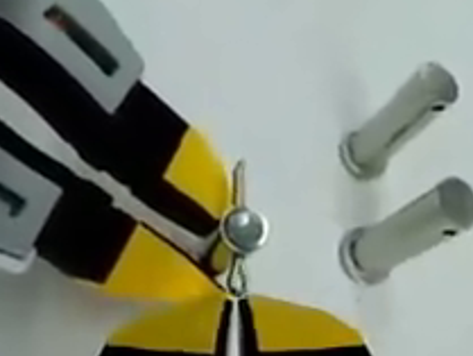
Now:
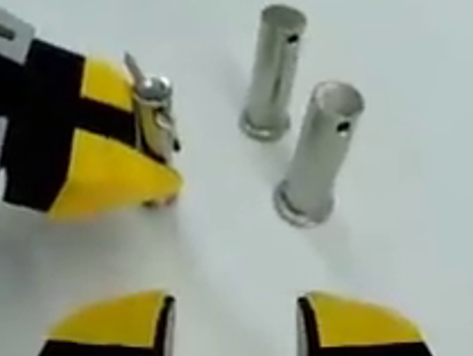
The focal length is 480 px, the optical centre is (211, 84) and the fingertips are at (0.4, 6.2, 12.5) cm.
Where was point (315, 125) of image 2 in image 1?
[425, 217]
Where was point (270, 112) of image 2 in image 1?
[376, 154]
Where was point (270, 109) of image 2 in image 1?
[378, 152]
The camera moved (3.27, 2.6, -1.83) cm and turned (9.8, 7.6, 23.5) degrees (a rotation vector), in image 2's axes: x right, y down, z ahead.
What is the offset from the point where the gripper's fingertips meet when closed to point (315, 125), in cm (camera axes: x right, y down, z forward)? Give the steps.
Match in image 1: (425, 217)
Lens distortion: too large to triangulate
Depth ≈ 16.7 cm
Right of the camera = (x - centre x) × depth / focal length = (315 - 211) × 16.7 / 480 = 3.6 cm
Down from the camera = (y - centre y) × depth / focal length = (125 - 84) × 16.7 / 480 = 1.4 cm
From the fingertips = (right, down, depth) - fingertips = (3.6, 1.4, 16.7) - (0.4, 6.2, 12.5) = (3.2, -4.8, 4.2) cm
Between the fingers? no
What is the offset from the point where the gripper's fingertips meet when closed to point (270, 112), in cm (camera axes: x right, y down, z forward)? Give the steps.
Match in image 1: (376, 154)
Lens distortion: too large to triangulate
Depth ≈ 22.4 cm
Right of the camera = (x - centre x) × depth / focal length = (270 - 211) × 22.4 / 480 = 2.8 cm
Down from the camera = (y - centre y) × depth / focal length = (112 - 84) × 22.4 / 480 = 1.3 cm
From the fingertips = (right, down, depth) - fingertips = (2.8, 1.3, 22.4) - (0.4, 6.2, 12.5) = (2.4, -4.9, 9.9) cm
Between the fingers? no
